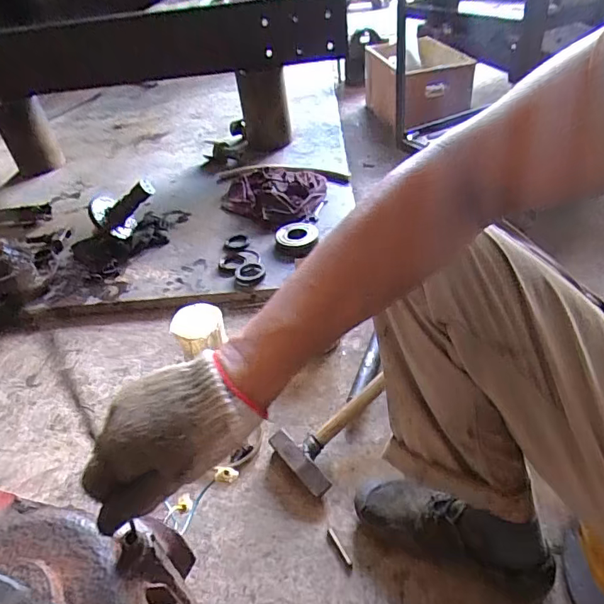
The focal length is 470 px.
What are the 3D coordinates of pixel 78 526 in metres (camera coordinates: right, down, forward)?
(-0.174, 0.175, 0.366)

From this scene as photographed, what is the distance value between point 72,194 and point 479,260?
151.3 centimetres

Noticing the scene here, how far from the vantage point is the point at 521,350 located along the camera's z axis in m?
0.436

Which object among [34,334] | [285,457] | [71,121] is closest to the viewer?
[285,457]

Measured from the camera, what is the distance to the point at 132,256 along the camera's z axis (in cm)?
118.4

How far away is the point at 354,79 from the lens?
2179 millimetres

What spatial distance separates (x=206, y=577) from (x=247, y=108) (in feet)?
5.221

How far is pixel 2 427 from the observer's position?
86.2 cm

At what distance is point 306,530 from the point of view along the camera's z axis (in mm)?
662

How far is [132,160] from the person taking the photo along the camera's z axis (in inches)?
68.19

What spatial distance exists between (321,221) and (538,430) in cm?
88.9

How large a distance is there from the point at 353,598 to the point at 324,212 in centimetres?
90.5

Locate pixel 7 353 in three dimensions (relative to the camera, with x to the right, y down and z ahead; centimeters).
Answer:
(-62.9, 11.1, 100.5)

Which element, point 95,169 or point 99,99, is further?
point 99,99

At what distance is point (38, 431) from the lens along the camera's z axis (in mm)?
844

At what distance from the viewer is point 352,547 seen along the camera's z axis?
63.6 centimetres

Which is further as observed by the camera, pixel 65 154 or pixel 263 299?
pixel 65 154

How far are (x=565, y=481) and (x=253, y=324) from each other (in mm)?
320

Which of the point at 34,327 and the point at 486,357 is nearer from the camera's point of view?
the point at 486,357

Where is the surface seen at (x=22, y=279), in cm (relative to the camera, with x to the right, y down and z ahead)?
(-64.0, -5.1, 107.8)

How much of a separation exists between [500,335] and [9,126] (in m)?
1.804

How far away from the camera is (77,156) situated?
5.650 ft

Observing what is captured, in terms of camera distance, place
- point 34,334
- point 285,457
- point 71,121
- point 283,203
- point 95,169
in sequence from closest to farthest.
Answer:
1. point 285,457
2. point 34,334
3. point 283,203
4. point 95,169
5. point 71,121
